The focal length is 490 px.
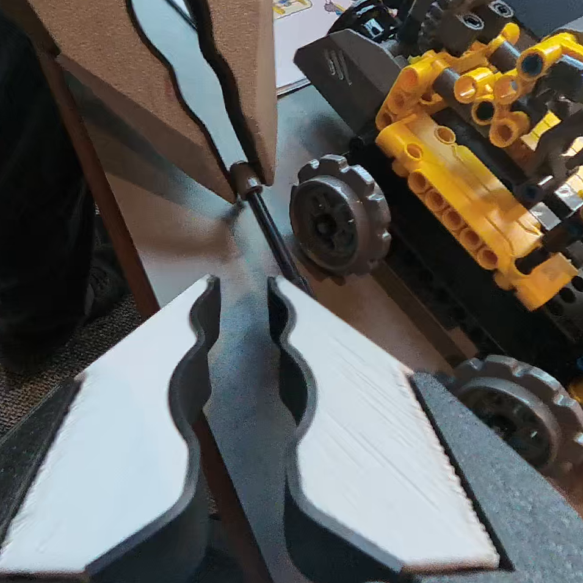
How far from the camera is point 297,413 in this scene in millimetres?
106

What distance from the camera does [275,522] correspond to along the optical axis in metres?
0.133

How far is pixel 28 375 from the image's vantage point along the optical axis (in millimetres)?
752

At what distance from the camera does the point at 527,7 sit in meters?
0.298

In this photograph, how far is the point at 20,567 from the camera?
5.7 cm

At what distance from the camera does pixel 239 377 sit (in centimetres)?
15.0

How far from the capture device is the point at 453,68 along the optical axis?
16.8cm

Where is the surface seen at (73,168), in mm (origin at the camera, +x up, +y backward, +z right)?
(105, -425, -196)

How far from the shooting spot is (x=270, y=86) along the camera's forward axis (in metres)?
0.153

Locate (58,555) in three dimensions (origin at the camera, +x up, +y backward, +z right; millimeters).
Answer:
(-35, -59, -31)

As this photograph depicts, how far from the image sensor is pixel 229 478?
135 mm
